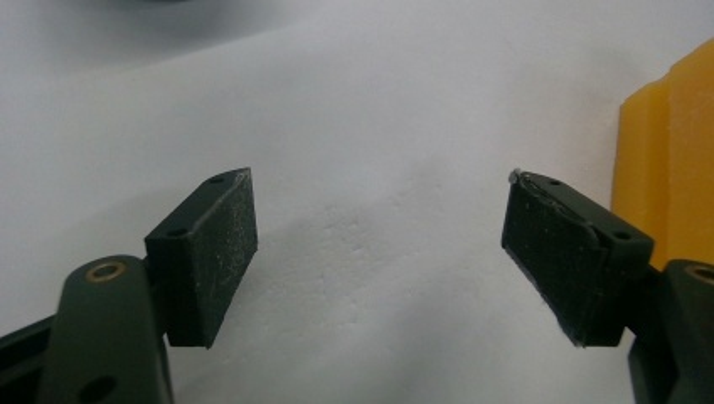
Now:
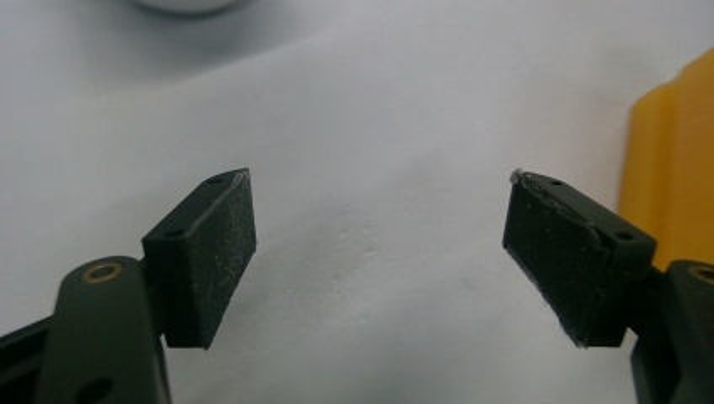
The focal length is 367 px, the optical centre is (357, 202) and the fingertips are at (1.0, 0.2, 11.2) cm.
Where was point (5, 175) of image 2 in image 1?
out of view
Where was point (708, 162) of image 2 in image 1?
[707, 156]
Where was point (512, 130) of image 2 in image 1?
[504, 126]
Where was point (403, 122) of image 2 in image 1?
[393, 115]
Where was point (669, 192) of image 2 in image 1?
[667, 188]
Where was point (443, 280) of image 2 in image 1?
[438, 280]
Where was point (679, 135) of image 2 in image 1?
[674, 130]
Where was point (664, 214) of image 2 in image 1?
[662, 212]
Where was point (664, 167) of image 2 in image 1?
[659, 163]
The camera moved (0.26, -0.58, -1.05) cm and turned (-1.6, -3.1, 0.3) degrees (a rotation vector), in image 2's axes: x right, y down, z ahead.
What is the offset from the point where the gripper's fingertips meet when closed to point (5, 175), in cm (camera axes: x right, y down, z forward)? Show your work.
Match in image 1: out of view, so can't triangulate
Depth ~ 12.8 cm
Right of the camera = (x - centre x) * depth / focal length = (5 - 357) * 12.8 / 367 = -12.3 cm
Down from the camera = (y - centre y) * depth / focal length = (175 - 202) * 12.8 / 367 = -0.9 cm
Offset = (right, down, depth) - fingertips = (-12.3, -0.9, 12.8) - (1.0, 0.2, 11.2) = (-13.3, -1.1, 1.6) cm
Between the fingers? no
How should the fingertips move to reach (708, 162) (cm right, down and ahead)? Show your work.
Match in image 1: (707, 156)
Lens distortion: small
With the camera's turn undone = (707, 156) rotated by (1.6, 3.1, -0.3) degrees = (748, 141)
Disparity in x = 748 - 708 = 40 px
Pixels from centre = 748 - 357 = 391 px
Depth = (focal length * move right - pixels from centre * move ahead) / disparity = (367 * 0.26 - 391 * (-1.05)) / 40 = (95.42 - (-410.55)) / 40 = 505.97 / 40 = 12.6 cm
Right of the camera ~ 12.2 cm
Down from the camera ~ -1.4 cm
Offset = (right, down, depth) - fingertips = (12.2, -1.4, 12.6) - (1.0, 0.2, 11.2) = (11.2, -1.6, 1.4) cm
Between the fingers? no
